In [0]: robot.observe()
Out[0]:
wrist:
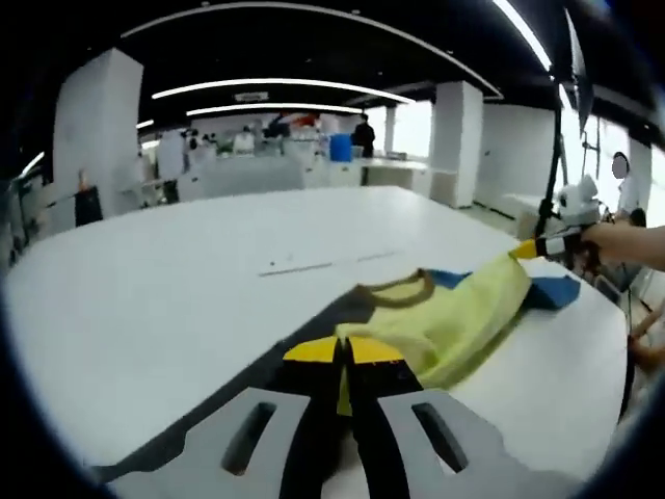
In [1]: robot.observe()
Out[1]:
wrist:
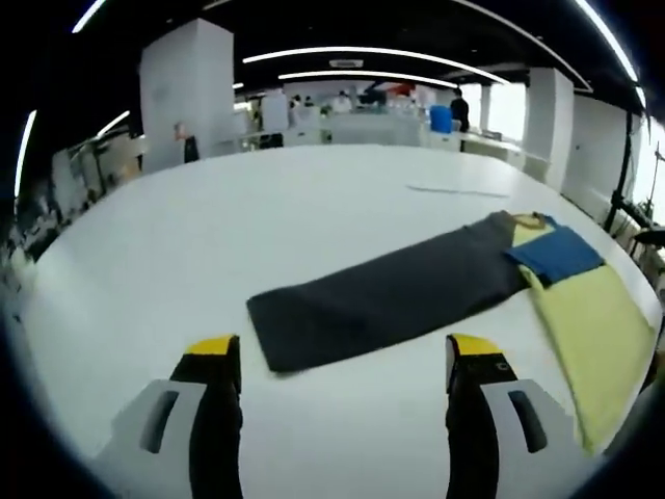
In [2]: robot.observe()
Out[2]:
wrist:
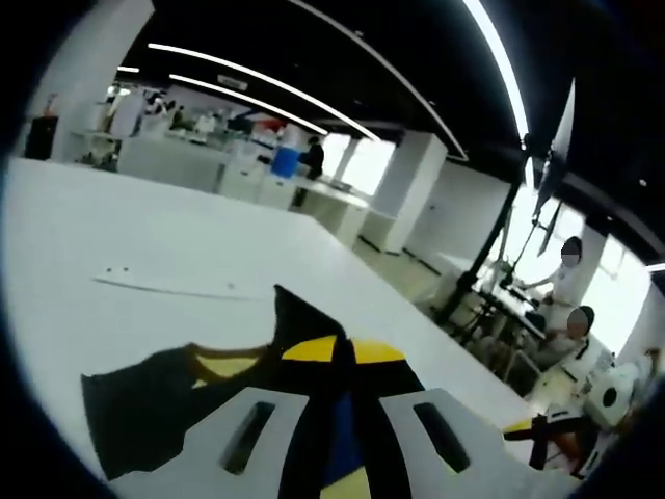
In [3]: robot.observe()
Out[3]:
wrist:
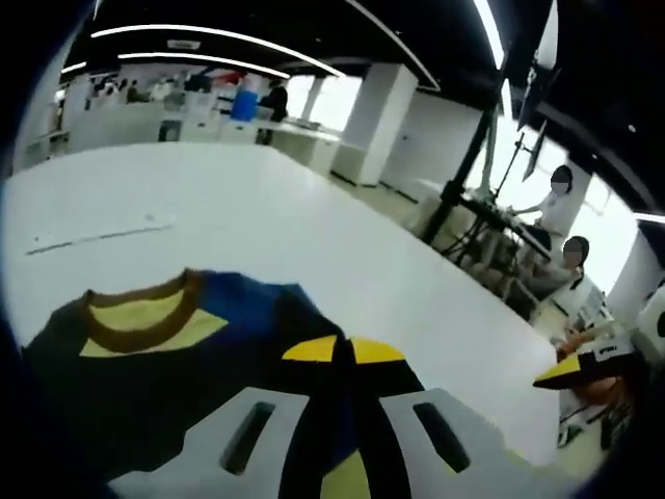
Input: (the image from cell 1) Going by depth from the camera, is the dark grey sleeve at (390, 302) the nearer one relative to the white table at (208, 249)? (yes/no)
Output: Yes.
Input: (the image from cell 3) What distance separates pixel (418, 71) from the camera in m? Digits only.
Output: 2.945
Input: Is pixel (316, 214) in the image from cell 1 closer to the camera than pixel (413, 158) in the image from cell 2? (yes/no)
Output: Yes.
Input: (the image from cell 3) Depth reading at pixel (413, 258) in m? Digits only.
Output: 0.374
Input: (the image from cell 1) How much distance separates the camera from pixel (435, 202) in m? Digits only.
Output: 0.407
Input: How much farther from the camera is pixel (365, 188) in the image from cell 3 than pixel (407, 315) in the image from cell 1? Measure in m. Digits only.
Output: 3.779
